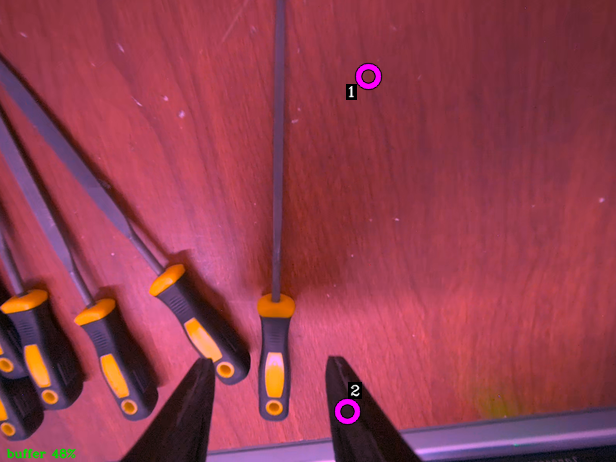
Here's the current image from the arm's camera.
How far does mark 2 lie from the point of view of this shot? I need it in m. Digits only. 0.082
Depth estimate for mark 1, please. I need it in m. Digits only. 0.102
